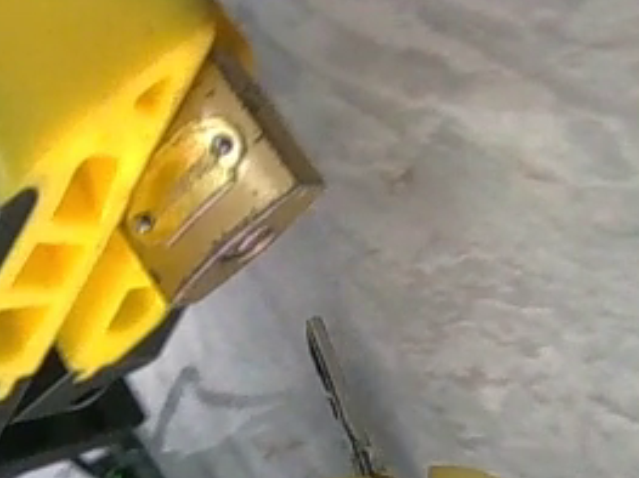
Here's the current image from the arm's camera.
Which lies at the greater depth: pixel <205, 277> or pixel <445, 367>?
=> pixel <445, 367>
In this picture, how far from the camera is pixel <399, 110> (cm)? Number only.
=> 16.1
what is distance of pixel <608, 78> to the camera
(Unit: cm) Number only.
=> 11.0
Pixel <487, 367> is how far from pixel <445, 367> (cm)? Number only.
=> 1.4
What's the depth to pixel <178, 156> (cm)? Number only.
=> 12.8
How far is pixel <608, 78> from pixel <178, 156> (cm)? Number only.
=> 5.7
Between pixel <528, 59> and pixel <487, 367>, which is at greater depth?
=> pixel <487, 367>
